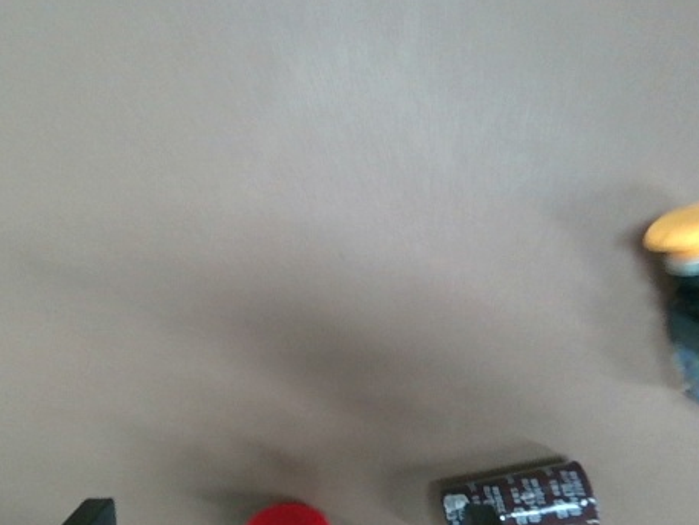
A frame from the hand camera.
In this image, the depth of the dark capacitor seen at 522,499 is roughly 24.2 cm.
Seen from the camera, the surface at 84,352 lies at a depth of 26.6 cm.
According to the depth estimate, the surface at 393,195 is 25.3 cm from the camera.
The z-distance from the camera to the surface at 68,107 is 25.5 cm.
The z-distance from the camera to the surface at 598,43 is 24.3 cm.
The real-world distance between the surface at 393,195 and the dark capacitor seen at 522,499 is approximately 13.8 cm.
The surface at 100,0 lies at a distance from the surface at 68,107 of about 4.6 cm.
